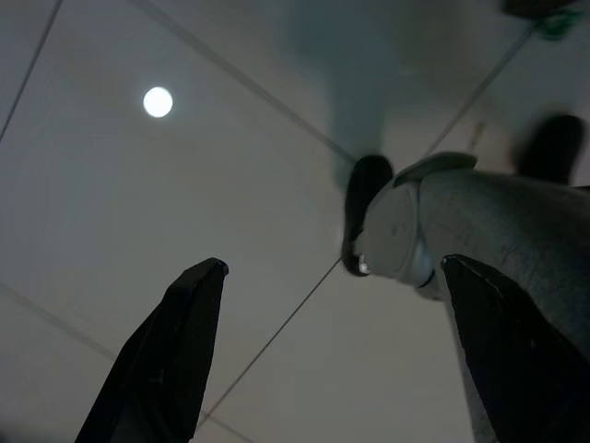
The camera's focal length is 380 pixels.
| pixel (492, 380) z distance from camera (metres) | 0.083 |
| lens-to-pixel (477, 287) distance (metres) | 0.092 |
| pixel (288, 105) range from camera (metres) | 0.554 |
| shallower of pixel (121, 355) and pixel (429, 226) | pixel (121, 355) |
